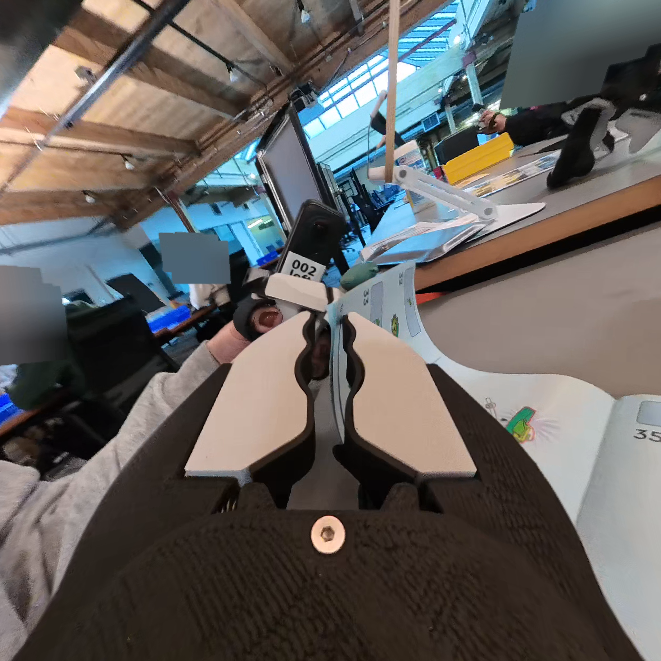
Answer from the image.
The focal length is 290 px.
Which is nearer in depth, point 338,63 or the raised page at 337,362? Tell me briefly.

The raised page at 337,362, I think.

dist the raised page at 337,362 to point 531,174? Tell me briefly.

roughly 0.76m

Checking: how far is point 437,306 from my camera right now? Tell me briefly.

It's about 0.38m away.

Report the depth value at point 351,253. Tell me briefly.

3.42m, roughly.

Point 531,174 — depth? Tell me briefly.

Around 0.65m.

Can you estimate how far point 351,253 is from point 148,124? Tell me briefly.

Best guess: 3.96m.

